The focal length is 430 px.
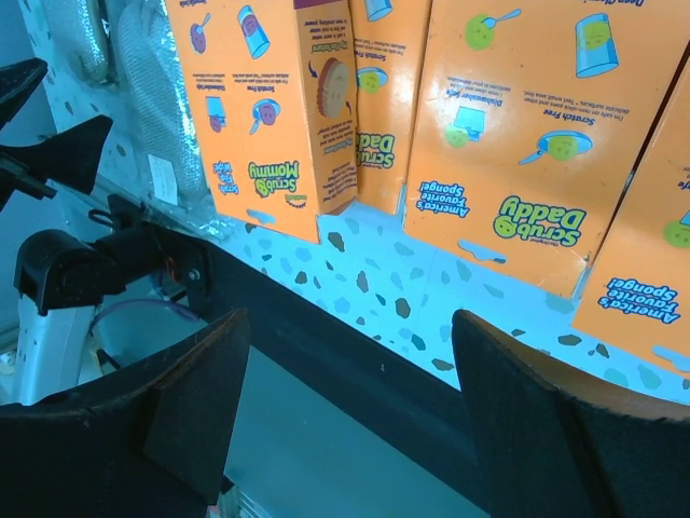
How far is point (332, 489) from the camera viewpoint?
21.27 inches

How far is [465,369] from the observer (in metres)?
0.129

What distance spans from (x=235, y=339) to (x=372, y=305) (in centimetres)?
24.0

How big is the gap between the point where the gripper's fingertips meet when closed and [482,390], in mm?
54

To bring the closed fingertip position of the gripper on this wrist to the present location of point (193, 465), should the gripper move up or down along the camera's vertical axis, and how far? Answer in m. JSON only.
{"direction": "down", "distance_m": 0.028}

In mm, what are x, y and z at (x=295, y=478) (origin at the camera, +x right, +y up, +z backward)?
(-81, -300, -594)

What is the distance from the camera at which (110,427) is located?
0.063m

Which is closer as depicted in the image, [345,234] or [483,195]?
[483,195]

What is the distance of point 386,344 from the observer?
1.222ft

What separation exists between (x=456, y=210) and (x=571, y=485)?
17.7 centimetres

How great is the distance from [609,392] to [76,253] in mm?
487

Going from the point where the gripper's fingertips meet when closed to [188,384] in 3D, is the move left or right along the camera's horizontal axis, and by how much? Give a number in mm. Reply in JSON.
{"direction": "left", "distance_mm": 35}

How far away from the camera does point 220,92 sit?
9.39 inches

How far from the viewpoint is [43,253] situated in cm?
42.6

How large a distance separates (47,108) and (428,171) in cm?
65.4

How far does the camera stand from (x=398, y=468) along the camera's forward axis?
0.431m

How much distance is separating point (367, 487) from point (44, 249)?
1.417ft

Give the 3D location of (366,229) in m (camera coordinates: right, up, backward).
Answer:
(0.010, 0.028, -0.331)

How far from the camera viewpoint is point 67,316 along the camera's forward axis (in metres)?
0.446

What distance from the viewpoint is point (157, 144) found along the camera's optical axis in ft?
1.213

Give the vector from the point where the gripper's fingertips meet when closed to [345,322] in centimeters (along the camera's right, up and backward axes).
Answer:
(-0.6, -3.4, -24.5)

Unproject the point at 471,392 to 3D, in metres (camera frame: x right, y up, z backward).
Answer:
(0.034, -0.037, -0.122)

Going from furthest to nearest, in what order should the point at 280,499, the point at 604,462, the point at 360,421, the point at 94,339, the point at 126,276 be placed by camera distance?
the point at 94,339 > the point at 280,499 > the point at 126,276 > the point at 360,421 > the point at 604,462

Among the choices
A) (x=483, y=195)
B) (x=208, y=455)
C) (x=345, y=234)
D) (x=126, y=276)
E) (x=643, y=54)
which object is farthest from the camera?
(x=126, y=276)

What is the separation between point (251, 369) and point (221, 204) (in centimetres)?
29.9

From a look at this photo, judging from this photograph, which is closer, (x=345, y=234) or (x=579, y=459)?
(x=579, y=459)
